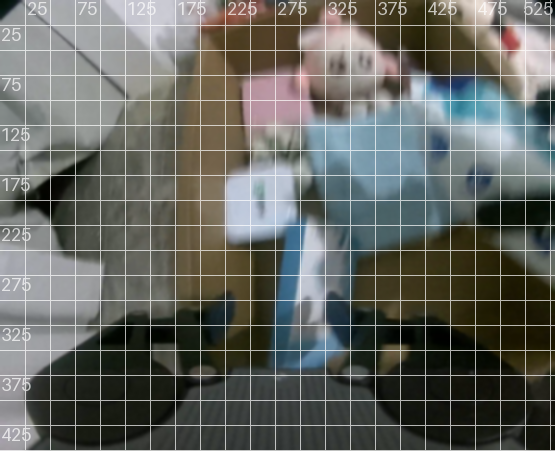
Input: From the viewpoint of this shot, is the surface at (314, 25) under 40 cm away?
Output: yes
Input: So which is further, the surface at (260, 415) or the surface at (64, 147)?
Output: the surface at (64, 147)
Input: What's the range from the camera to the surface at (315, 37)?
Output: ~19.7 cm
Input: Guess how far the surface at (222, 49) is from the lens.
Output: ~24.7 cm
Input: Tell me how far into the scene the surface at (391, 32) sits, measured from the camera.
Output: ~21.4 cm
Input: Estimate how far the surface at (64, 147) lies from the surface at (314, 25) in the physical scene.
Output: ~128.8 cm
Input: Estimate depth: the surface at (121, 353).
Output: ~6.1 cm
